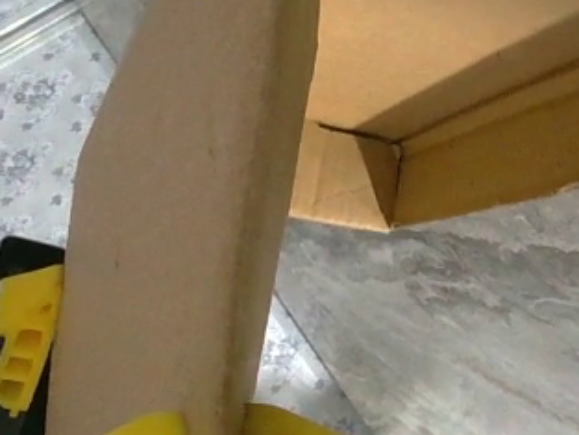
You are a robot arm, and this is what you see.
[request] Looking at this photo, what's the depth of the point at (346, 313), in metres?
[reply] 0.683 metres
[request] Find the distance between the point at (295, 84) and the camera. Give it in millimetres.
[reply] 85 millimetres
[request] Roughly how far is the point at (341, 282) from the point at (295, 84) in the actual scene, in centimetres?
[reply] 56.4 centimetres
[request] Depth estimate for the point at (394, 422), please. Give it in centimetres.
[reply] 76.5 centimetres
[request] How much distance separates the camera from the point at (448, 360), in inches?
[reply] 22.2 inches
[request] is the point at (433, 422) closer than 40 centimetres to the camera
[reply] no
